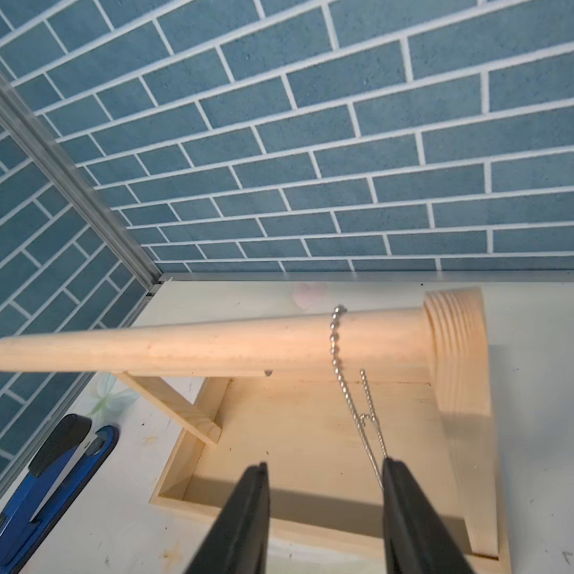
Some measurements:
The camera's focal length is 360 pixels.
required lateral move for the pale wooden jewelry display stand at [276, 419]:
Left.
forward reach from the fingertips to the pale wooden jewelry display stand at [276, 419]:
9 in.
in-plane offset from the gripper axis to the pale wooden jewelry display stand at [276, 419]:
Left 2 in, then down 9 in.
